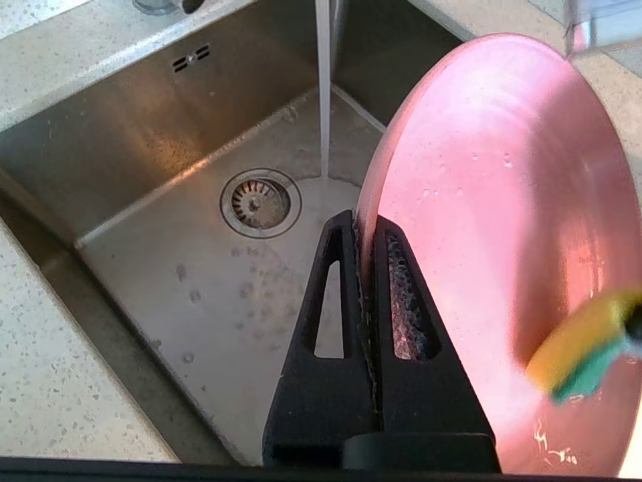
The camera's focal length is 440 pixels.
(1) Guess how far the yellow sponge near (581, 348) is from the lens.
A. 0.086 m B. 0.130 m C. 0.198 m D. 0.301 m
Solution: C
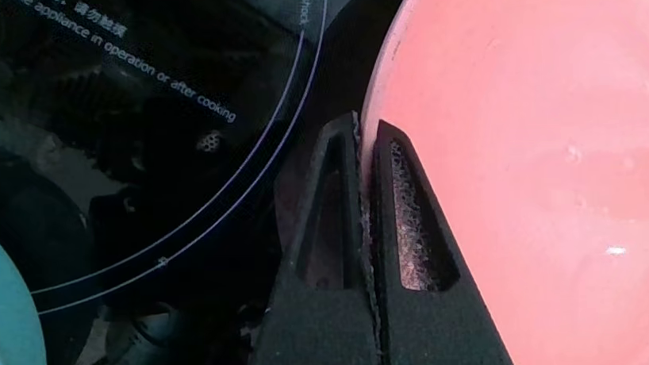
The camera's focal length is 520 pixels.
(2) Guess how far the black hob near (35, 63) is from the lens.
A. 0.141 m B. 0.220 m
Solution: A
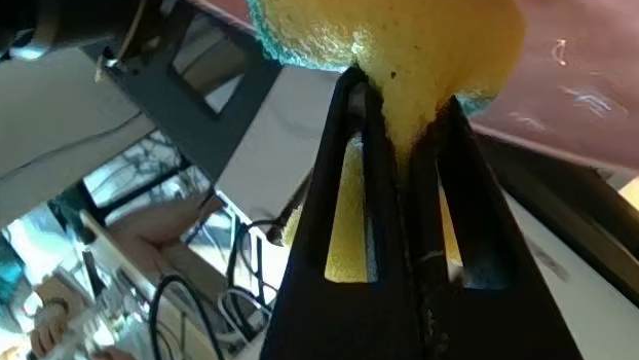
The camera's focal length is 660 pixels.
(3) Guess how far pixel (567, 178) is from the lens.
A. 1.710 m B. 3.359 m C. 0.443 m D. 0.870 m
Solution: C
